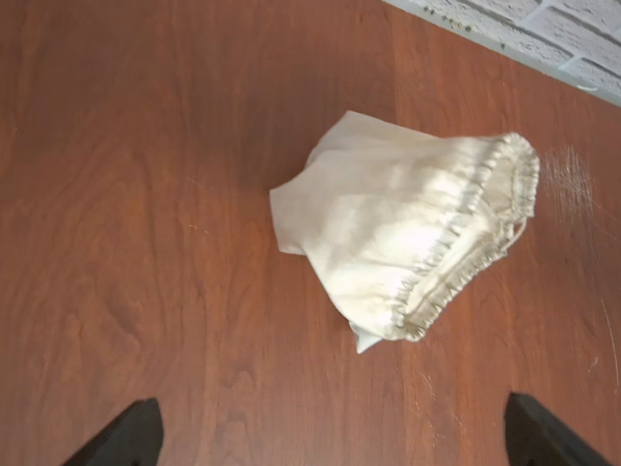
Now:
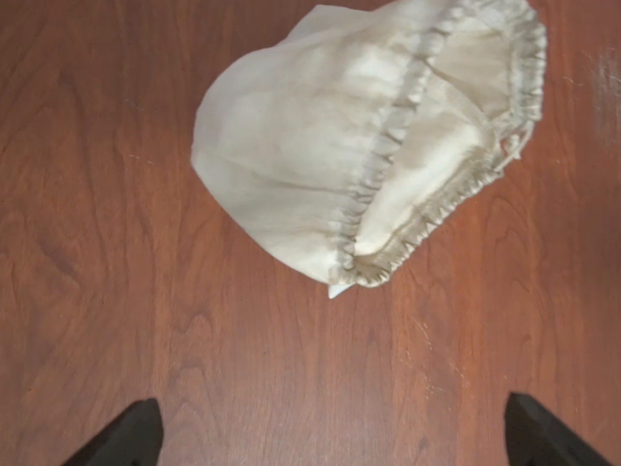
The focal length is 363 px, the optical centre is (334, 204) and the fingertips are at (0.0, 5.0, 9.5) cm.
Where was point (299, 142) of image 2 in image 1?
[389, 232]
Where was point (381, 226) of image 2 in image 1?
[418, 291]
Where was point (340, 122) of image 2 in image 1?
[420, 220]
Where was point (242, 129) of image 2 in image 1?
[341, 219]
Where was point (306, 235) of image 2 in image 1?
[370, 299]
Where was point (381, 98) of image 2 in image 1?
[449, 206]
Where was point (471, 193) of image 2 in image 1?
[483, 267]
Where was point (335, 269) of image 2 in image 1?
[389, 327]
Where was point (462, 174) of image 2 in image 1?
[476, 252]
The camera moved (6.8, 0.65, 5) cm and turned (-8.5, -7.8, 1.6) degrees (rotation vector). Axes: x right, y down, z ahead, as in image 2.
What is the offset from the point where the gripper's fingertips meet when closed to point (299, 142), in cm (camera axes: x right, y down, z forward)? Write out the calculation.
In image 1: (389, 232)
Lens distortion: small
Corrected for the turn = (389, 232) rotated by (8.5, 7.8, -1.6) degrees = (441, 176)
Disparity in x = 441 - 299 = 142 px
Pixels from centre = 441 - 334 = 107 px
Depth = (focal length · move right - pixels from centre · move ahead) / disparity = (363 · 6.8 - 107 · 5) / 142 = (2468.4 - 535) / 142 = 1933.4 / 142 = 13.6 cm
Right of the camera = (x - centre x) · depth / focal length = (299 - 334) · 13.6 / 363 = -1.3 cm
Down from the camera = (y - centre y) · depth / focal length = (142 - 204) · 13.6 / 363 = -2.3 cm
From the fingertips = (right, down, depth) - fingertips = (-1.3, -2.3, 13.6) - (0.0, 5.0, 9.5) = (-1.3, -7.3, 4.1) cm
Would the fingertips close on that exact spot? no
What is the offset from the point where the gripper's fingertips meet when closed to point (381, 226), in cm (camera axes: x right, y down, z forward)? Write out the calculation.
In image 1: (418, 291)
Lens distortion: small
Corrected for the turn = (418, 291) rotated by (8.5, 7.8, -1.6) degrees = (471, 235)
Disparity in x = 471 - 381 = 90 px
Pixels from centre = 471 - 334 = 137 px
Depth = (focal length · move right - pixels from centre · move ahead) / disparity = (363 · 6.8 - 137 · 5) / 90 = (2468.4 - 685) / 90 = 1783.4 / 90 = 19.8 cm
Right of the camera = (x - centre x) · depth / focal length = (381 - 334) · 19.8 / 363 = 2.6 cm
Down from the camera = (y - centre y) · depth / focal length = (226 - 204) · 19.8 / 363 = 1.2 cm
From the fingertips = (right, down, depth) - fingertips = (2.6, 1.2, 19.8) - (0.0, 5.0, 9.5) = (2.6, -3.8, 10.3) cm
Would the fingertips close on that exact spot? no
